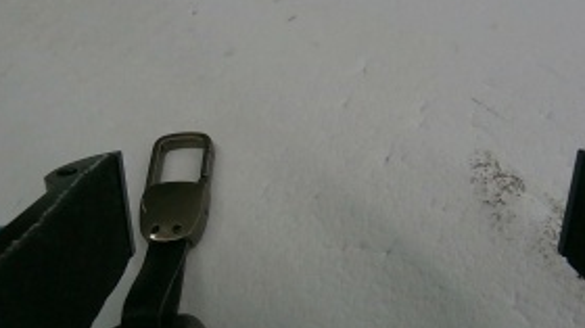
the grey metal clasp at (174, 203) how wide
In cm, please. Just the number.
2.1

